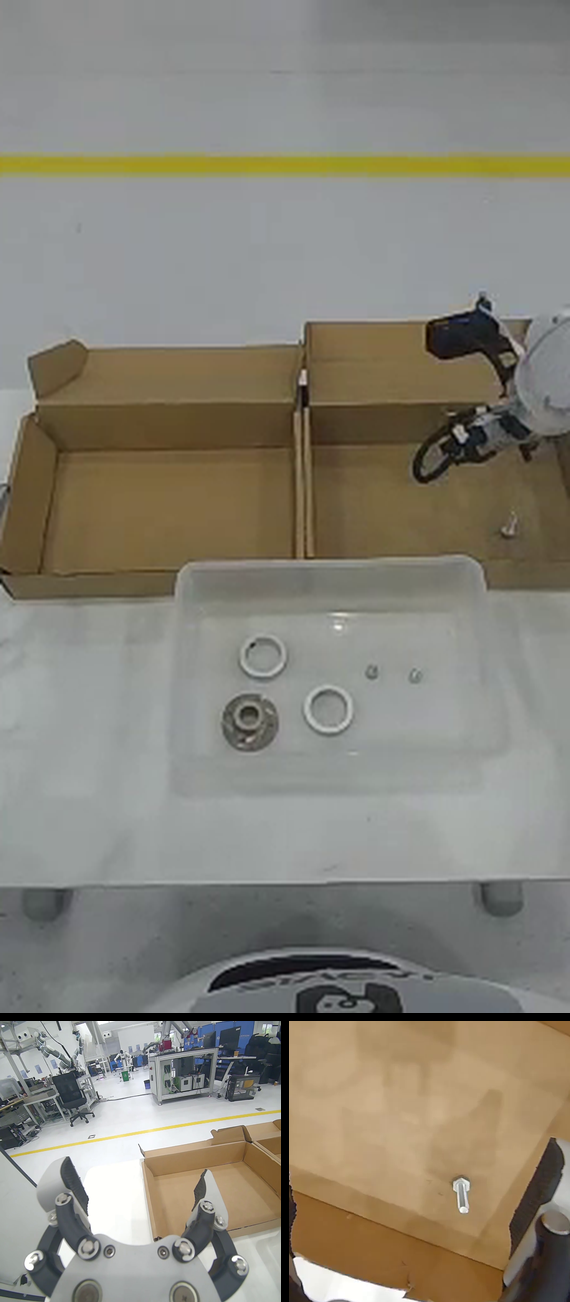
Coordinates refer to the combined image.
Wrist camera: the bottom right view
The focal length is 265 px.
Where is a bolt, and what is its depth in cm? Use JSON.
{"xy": [460, 1194], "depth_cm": 20.7}
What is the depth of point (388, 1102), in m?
0.20
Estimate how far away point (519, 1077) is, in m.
0.18
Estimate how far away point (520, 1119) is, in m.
0.19
